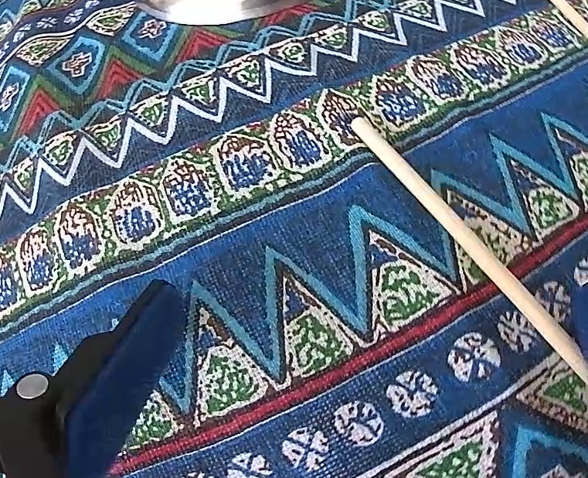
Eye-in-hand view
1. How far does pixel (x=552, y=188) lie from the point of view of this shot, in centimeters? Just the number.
12.4
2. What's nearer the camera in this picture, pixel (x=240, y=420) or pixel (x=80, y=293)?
pixel (x=240, y=420)
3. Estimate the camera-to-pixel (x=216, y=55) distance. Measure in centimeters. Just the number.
16.7
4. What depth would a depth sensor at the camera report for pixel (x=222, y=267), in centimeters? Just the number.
13.0
